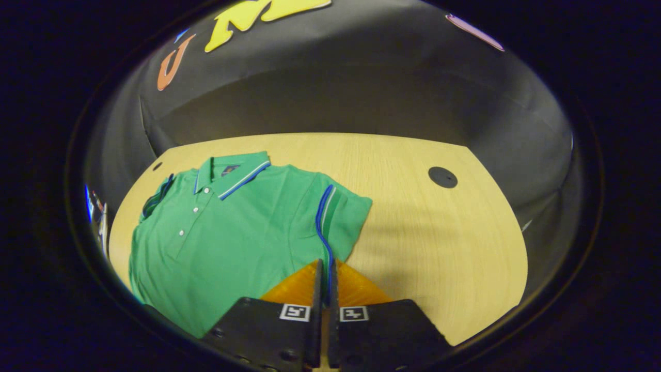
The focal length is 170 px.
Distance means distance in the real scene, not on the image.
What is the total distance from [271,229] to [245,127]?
334 mm

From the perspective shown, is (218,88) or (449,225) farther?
(218,88)

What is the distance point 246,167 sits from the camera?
0.844 feet

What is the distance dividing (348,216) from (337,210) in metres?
0.016

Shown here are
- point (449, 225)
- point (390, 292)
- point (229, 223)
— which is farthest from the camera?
point (229, 223)

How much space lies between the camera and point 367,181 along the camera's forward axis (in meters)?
0.221

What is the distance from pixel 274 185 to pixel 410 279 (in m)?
0.210

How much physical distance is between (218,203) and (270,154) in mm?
143

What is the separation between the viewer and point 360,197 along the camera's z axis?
0.200 m

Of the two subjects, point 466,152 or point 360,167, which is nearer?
point 360,167

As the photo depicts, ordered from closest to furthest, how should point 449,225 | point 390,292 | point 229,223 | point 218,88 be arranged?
point 390,292 < point 449,225 < point 229,223 < point 218,88

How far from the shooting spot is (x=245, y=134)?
37.7 centimetres

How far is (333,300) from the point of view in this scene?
0.249 feet

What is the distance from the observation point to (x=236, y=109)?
1.000ft

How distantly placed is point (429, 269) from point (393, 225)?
0.069 meters

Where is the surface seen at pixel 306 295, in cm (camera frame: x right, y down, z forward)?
(-1.5, 7.3, 8.1)

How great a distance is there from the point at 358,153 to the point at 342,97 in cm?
13.0

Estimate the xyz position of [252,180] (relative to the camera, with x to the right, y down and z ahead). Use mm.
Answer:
(-124, -18, 240)

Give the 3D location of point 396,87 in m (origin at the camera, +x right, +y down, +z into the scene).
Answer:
(0.116, -0.209, 0.222)

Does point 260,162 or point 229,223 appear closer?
point 229,223

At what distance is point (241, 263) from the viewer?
13.6cm

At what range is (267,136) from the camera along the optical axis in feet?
1.190

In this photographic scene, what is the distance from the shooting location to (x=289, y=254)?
0.491ft
